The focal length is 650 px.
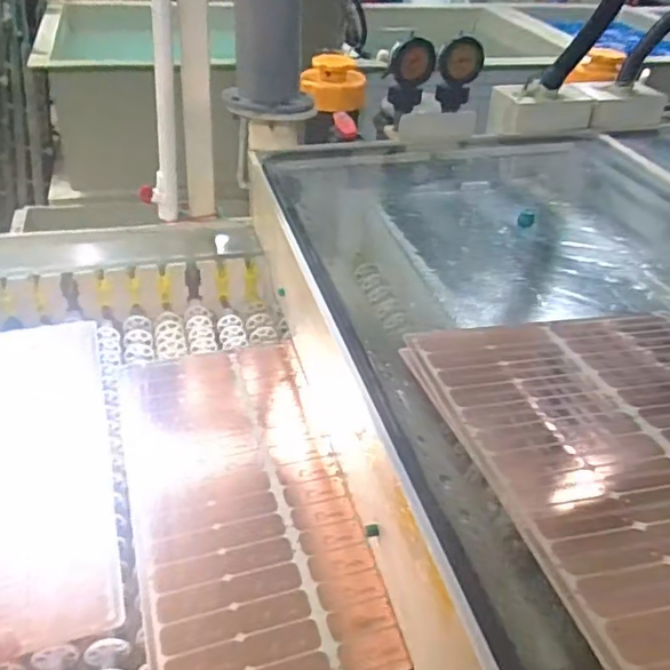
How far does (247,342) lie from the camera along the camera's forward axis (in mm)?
941

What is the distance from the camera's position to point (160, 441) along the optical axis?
30.13 inches

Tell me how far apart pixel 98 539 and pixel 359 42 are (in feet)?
5.64

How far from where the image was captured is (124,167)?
2035 millimetres

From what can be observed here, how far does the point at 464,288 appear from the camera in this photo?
826mm

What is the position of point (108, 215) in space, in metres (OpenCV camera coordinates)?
(-0.676, -0.356, 1.923)

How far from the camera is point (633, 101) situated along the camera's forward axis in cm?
114.9

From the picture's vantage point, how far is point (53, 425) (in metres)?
0.78

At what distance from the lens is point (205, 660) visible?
0.56m

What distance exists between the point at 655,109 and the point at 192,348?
3.026ft

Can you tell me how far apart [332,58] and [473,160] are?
0.38 meters

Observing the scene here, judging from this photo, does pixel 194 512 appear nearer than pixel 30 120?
Yes

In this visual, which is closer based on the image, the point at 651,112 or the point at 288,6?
the point at 288,6

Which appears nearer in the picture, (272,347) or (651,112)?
(272,347)

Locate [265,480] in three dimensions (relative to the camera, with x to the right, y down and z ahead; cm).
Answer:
(-7.7, 16.3, 72.3)

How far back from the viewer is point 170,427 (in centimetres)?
78.4

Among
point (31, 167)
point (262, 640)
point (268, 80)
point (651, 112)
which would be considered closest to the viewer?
point (262, 640)

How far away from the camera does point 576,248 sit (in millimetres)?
850

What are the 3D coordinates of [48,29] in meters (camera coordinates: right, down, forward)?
(-0.989, -1.056, 2.227)

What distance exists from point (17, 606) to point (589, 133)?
112.9cm

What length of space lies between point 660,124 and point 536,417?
86.5 cm

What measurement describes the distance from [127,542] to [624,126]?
1.07m

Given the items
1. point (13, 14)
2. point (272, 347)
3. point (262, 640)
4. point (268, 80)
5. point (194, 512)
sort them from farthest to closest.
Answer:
point (13, 14) > point (268, 80) > point (272, 347) > point (194, 512) > point (262, 640)
